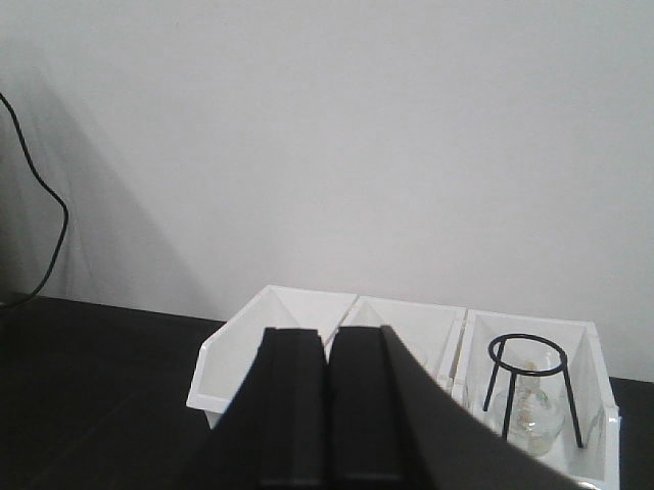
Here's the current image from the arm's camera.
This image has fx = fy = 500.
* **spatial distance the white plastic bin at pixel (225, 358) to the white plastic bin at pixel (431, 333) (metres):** 0.290
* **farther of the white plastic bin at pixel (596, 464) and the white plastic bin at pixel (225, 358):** white plastic bin at pixel (225, 358)
